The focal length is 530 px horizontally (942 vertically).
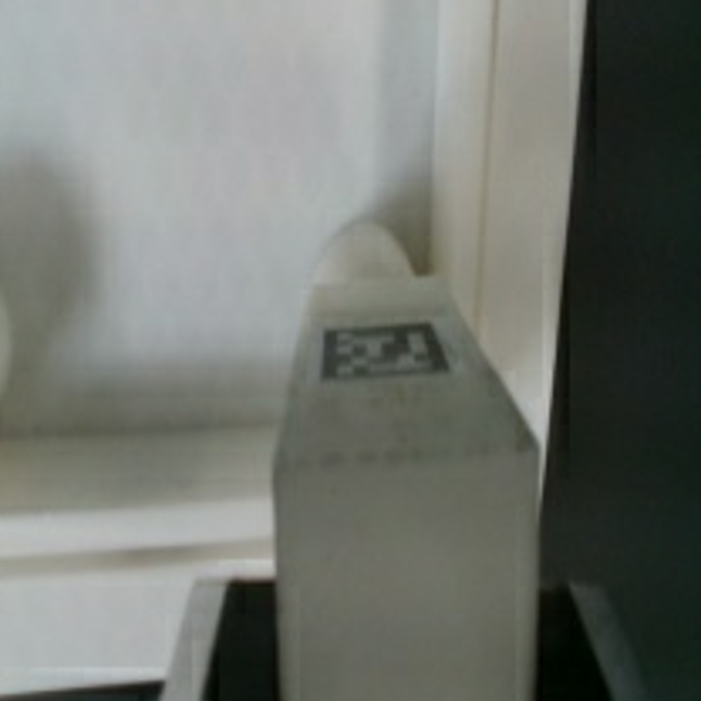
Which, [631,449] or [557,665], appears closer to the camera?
[557,665]

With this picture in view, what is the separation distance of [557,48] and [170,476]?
4.55 inches

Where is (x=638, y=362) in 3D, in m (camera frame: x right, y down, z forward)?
(0.094, 0.002, 0.172)

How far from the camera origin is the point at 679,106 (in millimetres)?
156

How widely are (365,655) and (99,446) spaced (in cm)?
11.6

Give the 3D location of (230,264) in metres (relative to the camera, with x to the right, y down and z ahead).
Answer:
(-0.034, -0.014, 0.151)

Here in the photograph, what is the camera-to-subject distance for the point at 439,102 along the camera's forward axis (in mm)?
143

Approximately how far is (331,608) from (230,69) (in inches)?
3.98

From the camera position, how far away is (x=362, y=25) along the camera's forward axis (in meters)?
0.142

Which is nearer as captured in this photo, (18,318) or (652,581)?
(18,318)

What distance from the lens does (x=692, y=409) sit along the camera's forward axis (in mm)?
178

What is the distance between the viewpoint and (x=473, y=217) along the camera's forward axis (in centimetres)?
12.9

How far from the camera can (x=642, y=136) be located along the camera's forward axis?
15.7cm

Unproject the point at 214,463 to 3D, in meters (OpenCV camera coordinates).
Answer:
(-0.038, 0.018, 0.150)

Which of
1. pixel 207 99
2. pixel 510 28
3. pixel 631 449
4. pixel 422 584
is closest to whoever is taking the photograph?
pixel 422 584

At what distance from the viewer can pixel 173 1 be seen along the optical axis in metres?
0.136

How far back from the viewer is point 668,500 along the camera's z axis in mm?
185

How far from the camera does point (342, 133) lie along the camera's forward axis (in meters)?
0.147

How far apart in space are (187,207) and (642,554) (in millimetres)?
166

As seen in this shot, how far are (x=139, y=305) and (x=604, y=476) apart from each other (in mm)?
151

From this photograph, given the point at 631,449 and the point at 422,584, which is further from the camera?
the point at 631,449

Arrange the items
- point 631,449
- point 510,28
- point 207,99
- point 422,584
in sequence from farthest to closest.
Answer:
1. point 631,449
2. point 207,99
3. point 510,28
4. point 422,584

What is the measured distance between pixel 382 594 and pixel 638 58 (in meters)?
0.134
